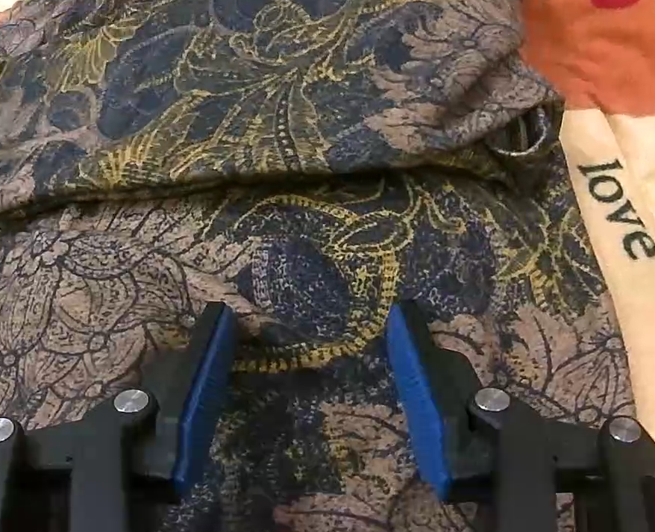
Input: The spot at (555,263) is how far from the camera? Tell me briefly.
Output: The spot at (555,263) is at a depth of 13.3 cm.
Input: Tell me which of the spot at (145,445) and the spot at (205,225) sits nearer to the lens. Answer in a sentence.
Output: In the depth comparison of the spot at (145,445) and the spot at (205,225), the closer one is the spot at (145,445).
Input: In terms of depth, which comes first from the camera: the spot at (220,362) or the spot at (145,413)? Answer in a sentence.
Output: In the depth comparison of the spot at (220,362) and the spot at (145,413), the closer one is the spot at (145,413).
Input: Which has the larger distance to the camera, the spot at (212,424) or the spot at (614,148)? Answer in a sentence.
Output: Ranking the spot at (212,424) and the spot at (614,148) by depth, the farther comes out as the spot at (614,148).
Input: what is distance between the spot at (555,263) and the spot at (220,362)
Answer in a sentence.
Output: The estimated distance from the spot at (220,362) to the spot at (555,263) is 10.3 cm.
